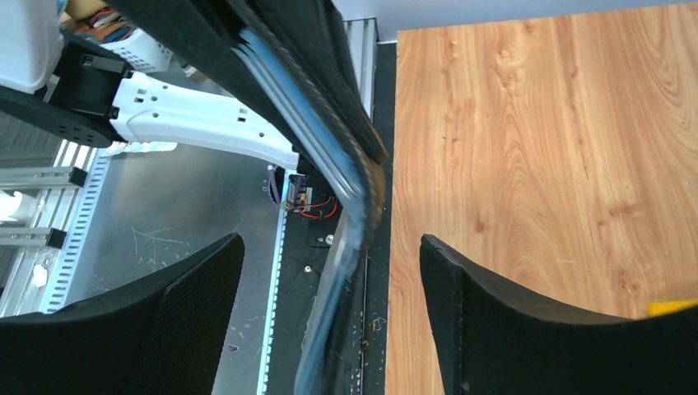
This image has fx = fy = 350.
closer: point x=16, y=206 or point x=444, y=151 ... point x=444, y=151
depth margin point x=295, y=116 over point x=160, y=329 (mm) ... 32
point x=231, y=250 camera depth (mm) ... 131
